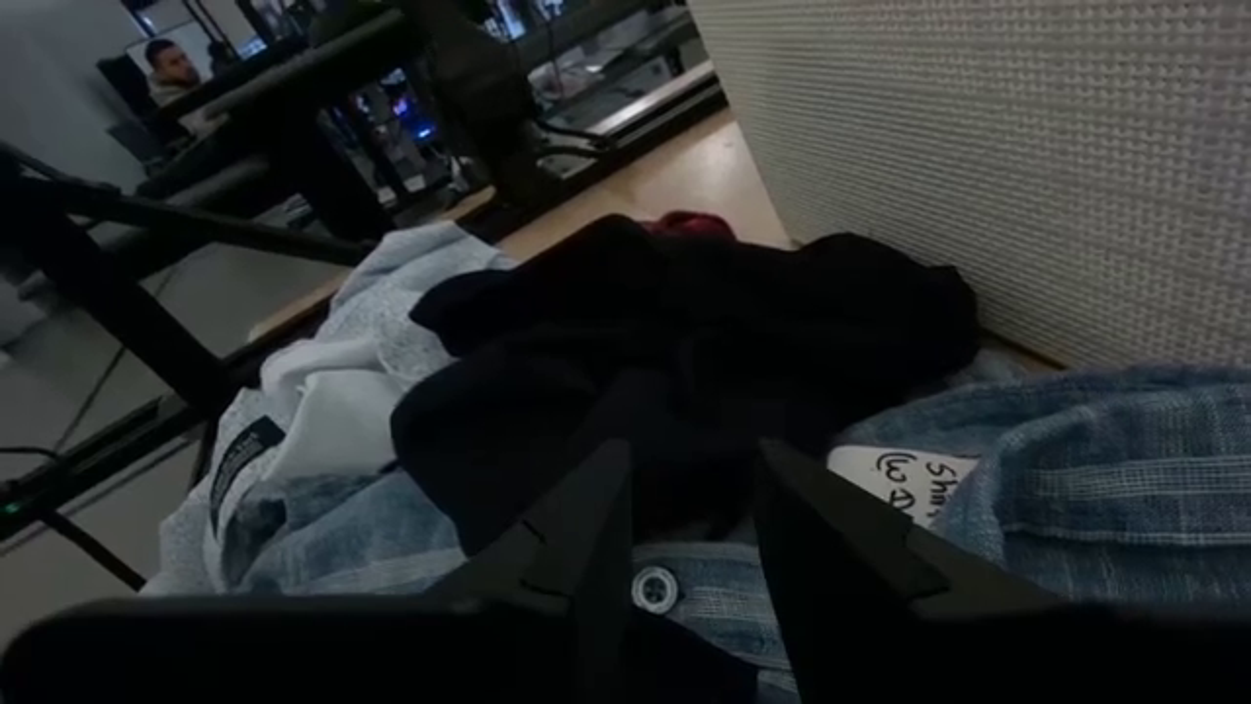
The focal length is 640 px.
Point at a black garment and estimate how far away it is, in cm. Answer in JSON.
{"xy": [696, 345], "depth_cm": 20.3}
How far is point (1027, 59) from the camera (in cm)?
19.6
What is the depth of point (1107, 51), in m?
0.174
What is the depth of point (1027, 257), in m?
0.243
